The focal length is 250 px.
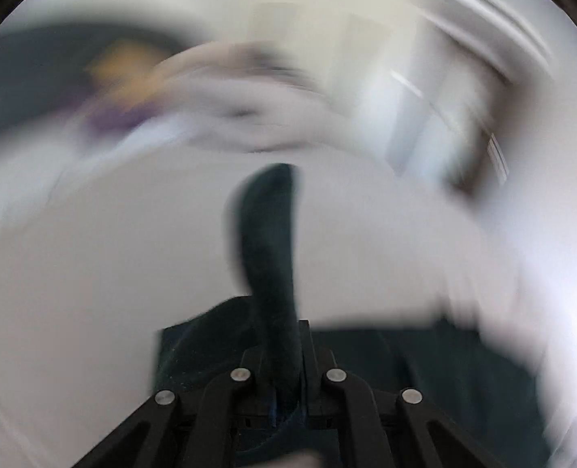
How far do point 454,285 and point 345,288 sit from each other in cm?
24.4

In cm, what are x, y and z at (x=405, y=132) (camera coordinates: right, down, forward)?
(112.8, -101.7, 208.5)

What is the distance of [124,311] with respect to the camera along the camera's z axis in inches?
8.12

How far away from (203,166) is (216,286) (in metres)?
0.428

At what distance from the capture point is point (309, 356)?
8.8cm

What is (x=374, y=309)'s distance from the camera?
0.947 feet

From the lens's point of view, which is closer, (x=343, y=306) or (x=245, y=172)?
(x=343, y=306)

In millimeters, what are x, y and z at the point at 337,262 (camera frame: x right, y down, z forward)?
(73, 41, 360)

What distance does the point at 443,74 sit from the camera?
1.704 metres

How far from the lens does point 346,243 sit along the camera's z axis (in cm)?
41.3

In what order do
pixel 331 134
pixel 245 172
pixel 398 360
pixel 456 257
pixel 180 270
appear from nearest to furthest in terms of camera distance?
1. pixel 398 360
2. pixel 180 270
3. pixel 456 257
4. pixel 245 172
5. pixel 331 134

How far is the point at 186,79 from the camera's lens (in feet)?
2.735

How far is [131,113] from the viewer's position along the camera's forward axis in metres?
0.692

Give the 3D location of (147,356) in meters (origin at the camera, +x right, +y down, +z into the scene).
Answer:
(-0.126, 0.105, 0.174)

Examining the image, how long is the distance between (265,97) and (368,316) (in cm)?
79.3

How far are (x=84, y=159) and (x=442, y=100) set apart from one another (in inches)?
106.62

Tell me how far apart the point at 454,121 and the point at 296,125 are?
1973 millimetres

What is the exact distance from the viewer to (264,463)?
12.0 centimetres

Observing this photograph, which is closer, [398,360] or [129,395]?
[129,395]

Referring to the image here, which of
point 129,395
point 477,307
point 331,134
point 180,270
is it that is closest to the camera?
point 129,395

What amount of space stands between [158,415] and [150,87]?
1210 mm

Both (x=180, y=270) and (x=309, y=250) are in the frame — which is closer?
(x=180, y=270)

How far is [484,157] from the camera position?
1.659m
